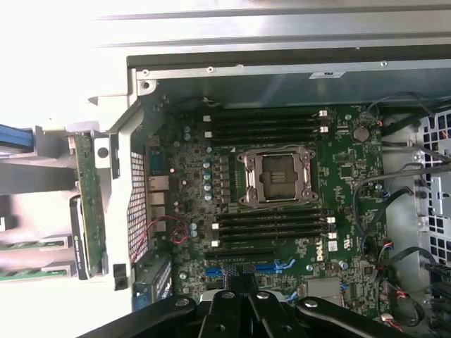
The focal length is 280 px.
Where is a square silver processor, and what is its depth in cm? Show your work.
Location: (277, 172)
Endpoints: (246, 179), (310, 174)
Apparent size = √((310 − 246)² + (179 − 174)²) = 64 px
True size ≈ 8.3 cm
Depth = focal length × true size ÷ apparent size = 280 × 8.3 ÷ 64 = 36.3 cm
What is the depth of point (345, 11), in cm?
39.0
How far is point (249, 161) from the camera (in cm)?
35.7
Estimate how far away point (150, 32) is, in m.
0.38
